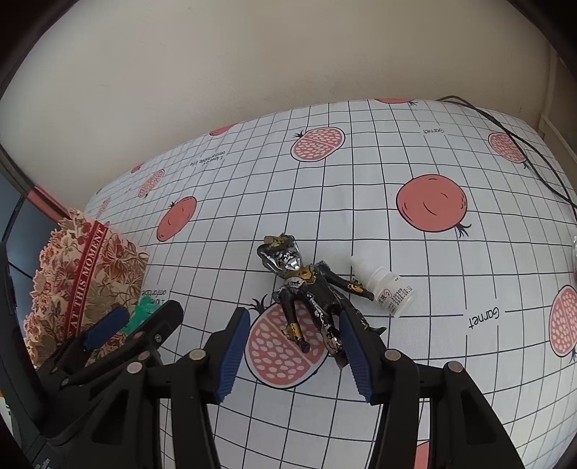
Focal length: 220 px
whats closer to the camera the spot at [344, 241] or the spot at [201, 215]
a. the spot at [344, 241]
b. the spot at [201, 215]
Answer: a
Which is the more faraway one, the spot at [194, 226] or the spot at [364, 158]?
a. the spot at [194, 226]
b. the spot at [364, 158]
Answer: a
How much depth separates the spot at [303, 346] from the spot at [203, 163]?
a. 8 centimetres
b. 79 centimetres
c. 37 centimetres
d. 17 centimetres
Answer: d
